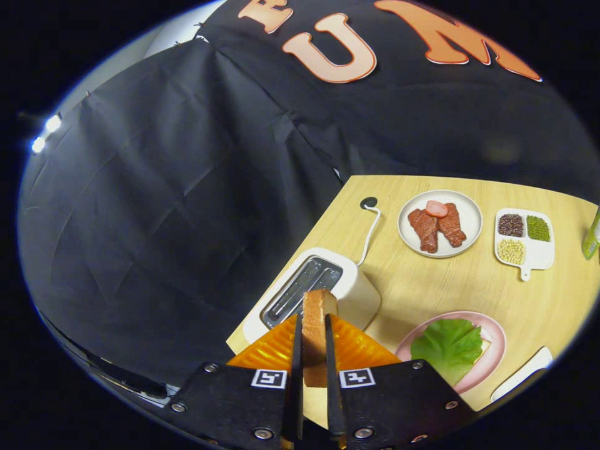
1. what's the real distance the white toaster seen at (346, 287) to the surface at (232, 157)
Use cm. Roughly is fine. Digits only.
87
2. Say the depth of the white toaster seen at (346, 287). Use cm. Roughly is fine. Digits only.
26
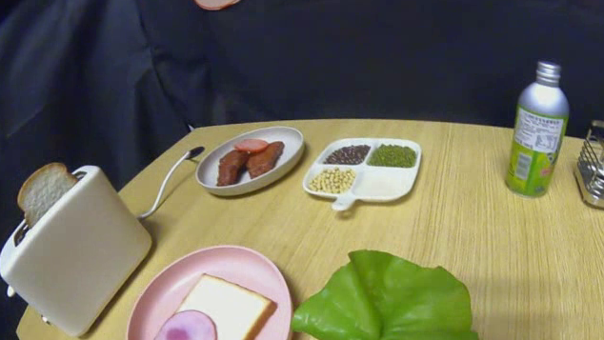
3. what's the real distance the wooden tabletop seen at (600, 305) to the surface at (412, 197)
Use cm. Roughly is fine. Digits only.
27
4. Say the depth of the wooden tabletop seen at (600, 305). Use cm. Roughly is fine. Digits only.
17
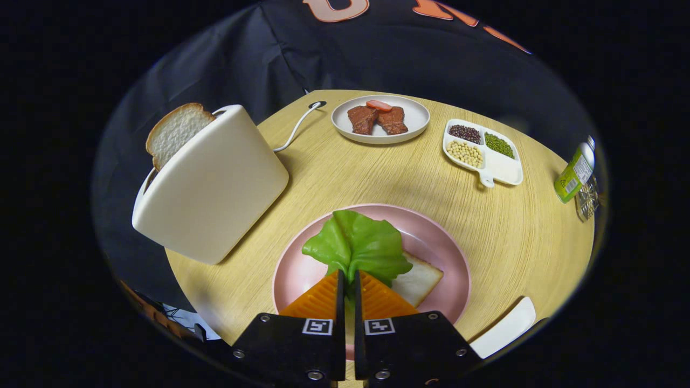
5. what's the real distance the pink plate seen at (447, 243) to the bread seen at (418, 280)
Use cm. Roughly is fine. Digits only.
5
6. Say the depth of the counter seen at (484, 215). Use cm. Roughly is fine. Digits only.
19
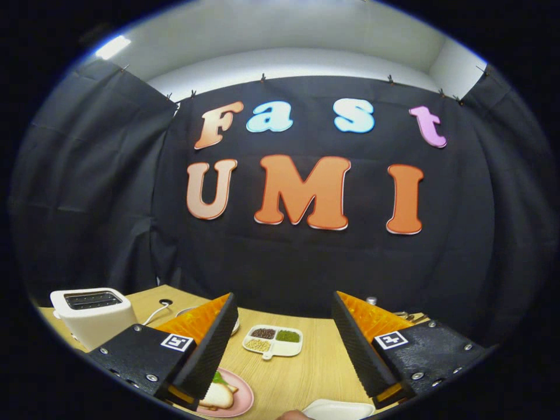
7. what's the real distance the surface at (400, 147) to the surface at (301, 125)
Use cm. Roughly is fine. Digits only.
48
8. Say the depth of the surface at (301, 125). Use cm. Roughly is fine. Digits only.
85
